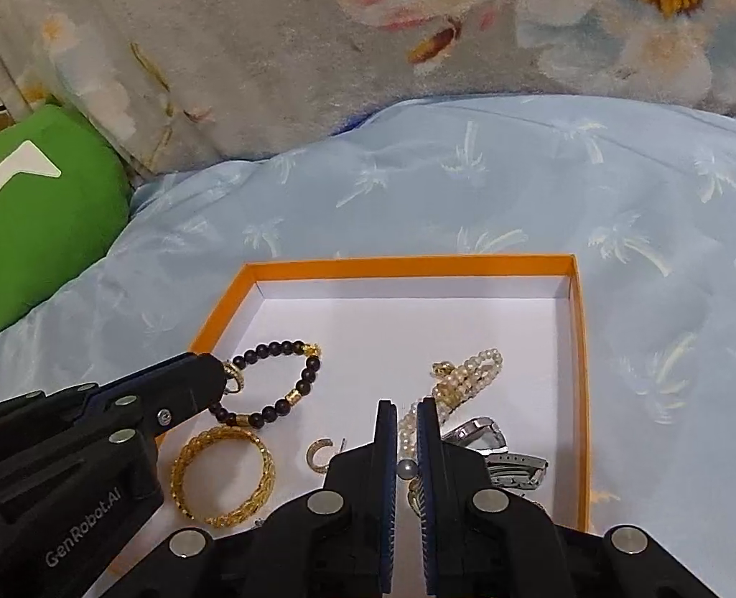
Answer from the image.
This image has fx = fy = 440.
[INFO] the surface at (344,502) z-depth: 3 inches.
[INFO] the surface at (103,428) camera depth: 4 inches.
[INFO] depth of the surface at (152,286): 14 inches.
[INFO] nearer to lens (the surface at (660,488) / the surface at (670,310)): The surface at (660,488).
